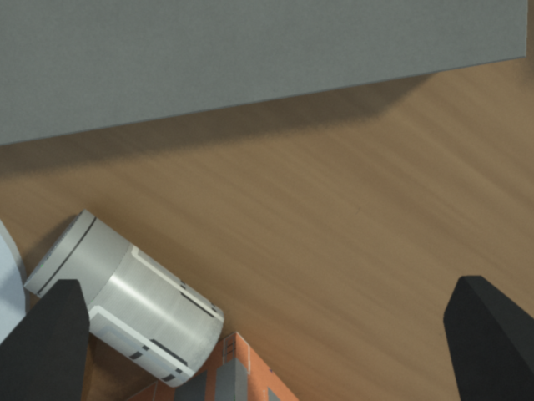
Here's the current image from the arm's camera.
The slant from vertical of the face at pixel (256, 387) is 0°.
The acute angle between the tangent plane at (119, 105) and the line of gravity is 90°.
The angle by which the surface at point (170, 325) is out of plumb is 54°.
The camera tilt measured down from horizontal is 68°.
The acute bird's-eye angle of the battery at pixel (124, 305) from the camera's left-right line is 42°.
